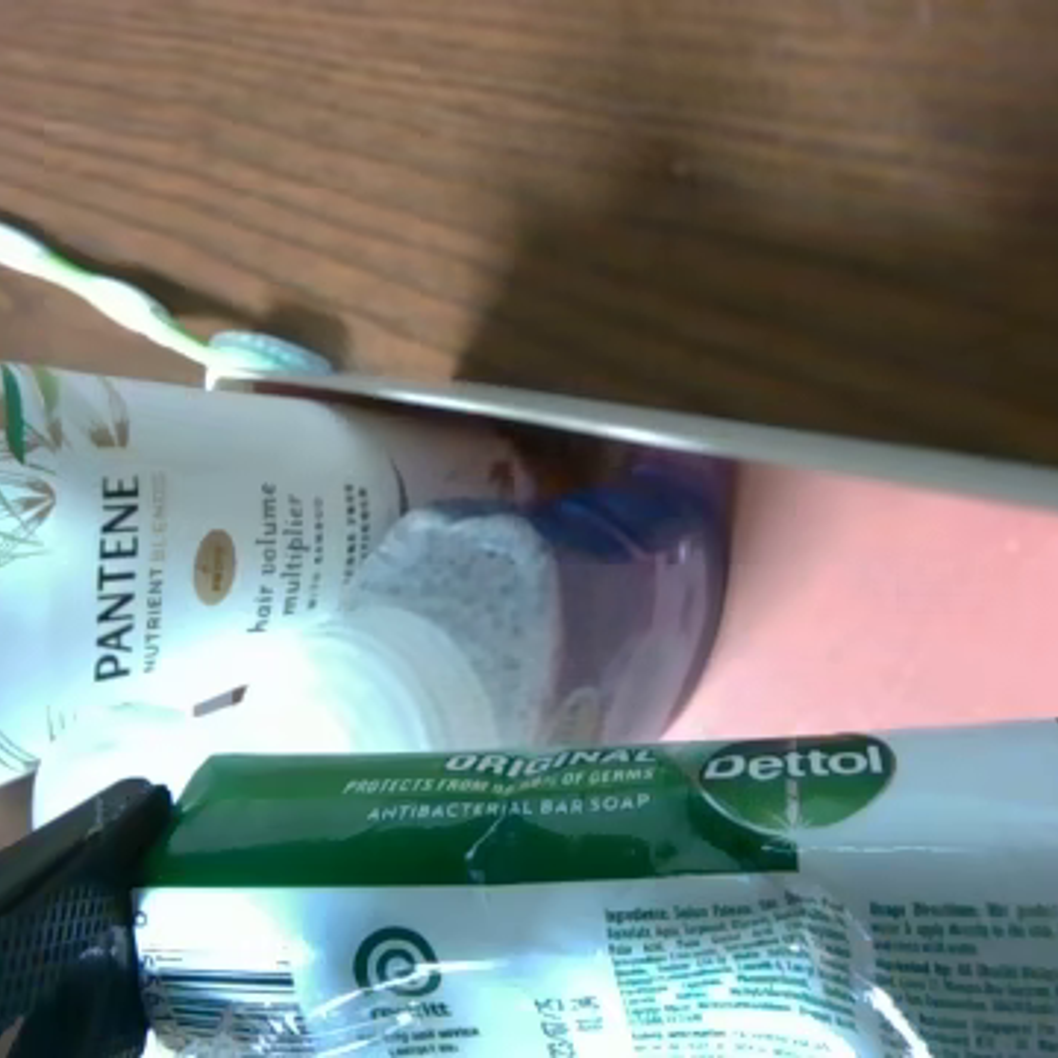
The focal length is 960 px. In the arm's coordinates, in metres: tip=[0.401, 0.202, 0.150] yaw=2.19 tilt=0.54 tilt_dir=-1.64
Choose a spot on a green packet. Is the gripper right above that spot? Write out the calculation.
Green packet: at (839, 894)
Spot straight below the gripper: (597, 874)
Offset right in the image ≈ 0.026 m
Offset up in the image ≈ 0.009 m (measured in the arm's xy plane; from this camera angle, the point appears below the landing spot)
Image right, in the arm's axes = (cos(yaw), sin(yaw)) = (cos(2.19), sin(2.19)) = (-0.580, 0.814)
Image up, in the arm's axes = (-sin(yaw), cos(yaw)) = (-0.814, -0.580)
Move = offset right × image right + offset up × image up = 0.026 × (-0.580, 0.814) + 0.009 × (-0.814, -0.580) = (-0.022, 0.016) m
Goal = tip + move = (0.401, 0.202) + (-0.022, 0.016) = (0.379, 0.218) m
Distance to move = √((-0.022)² + 0.016²) = 0.027 m
Lined up (within 0.02 m)? 0.027 ≥ 0.02, so no
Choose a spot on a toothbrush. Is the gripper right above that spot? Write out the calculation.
Toothbrush: at (245, 351)
Spot straight below the gripper: (597, 874)
Offset right in the image ≈ -0.188 m
Offset up in the image ≈ 0.069 m
Image right, in the arm's axes = (cos(yaw), sin(yaw)) = (cos(2.19), sin(2.19)) = (-0.580, 0.814)
Image up, in the arm's axes = (-sin(yaw), cos(yaw)) = (-0.814, -0.580)
Move = offset right × image right + offset up × image up = -0.188 × (-0.580, 0.814) + 0.069 × (-0.814, -0.580) = (0.053, -0.193) m
Goal = tip + move = (0.401, 0.202) + (0.053, -0.193) = (0.454, 0.009) m
Distance to move = √(0.053² + (-0.193)²) = 0.200 m
Lined up (within 0.02 m)? 0.200 ≥ 0.02, so no
